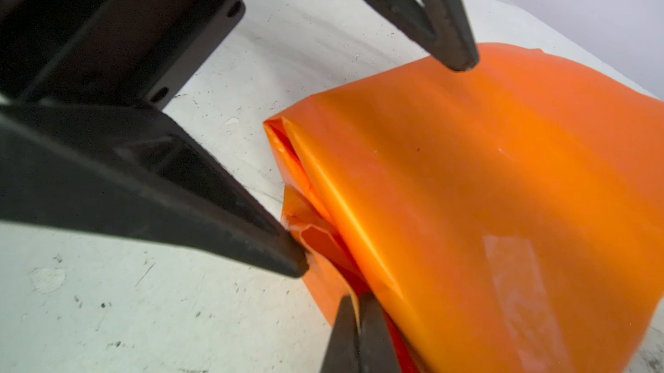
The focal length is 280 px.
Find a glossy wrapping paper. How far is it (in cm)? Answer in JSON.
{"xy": [507, 194], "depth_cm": 11.6}
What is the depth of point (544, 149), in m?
0.133
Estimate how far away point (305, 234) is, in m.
0.097
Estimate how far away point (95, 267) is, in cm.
15.3
